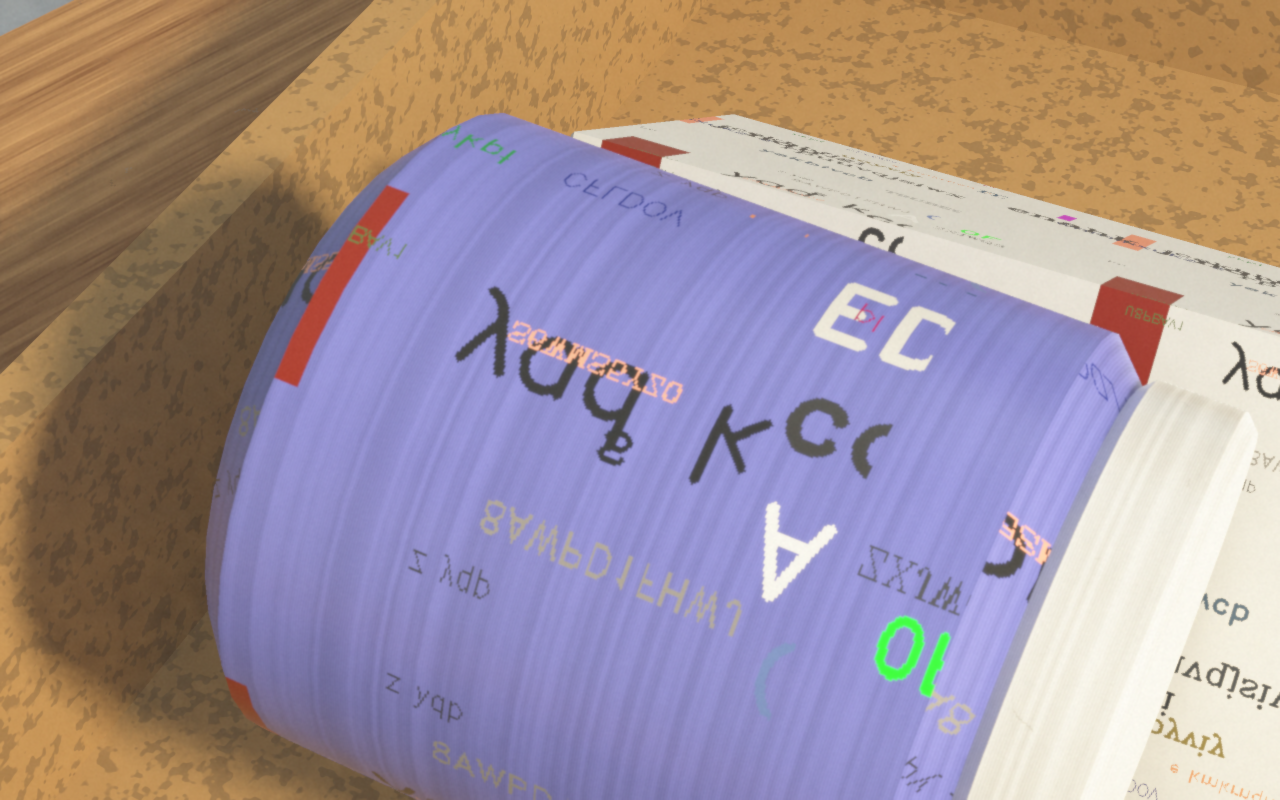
Prompt: Range to the spot at (799, 489) in meters?
Response: 0.249 m

Prompt: How much further away from here is the spot at (777, 16) than the spot at (464, 269) in meters?
Response: 0.269 m

Prompt: Tell which is farther away: the spot at (81, 568) or the spot at (662, 427).
Response: the spot at (81, 568)

